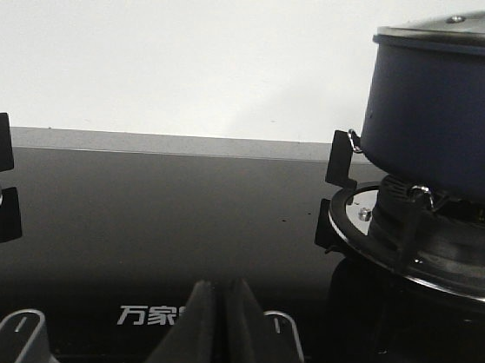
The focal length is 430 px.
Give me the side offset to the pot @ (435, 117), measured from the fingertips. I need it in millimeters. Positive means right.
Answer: 128
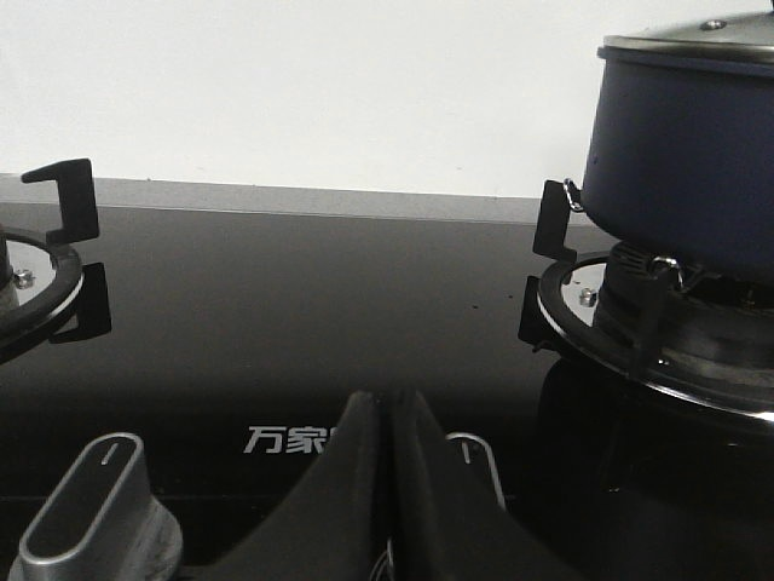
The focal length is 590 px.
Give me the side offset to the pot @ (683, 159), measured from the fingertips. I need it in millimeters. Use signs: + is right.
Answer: 128
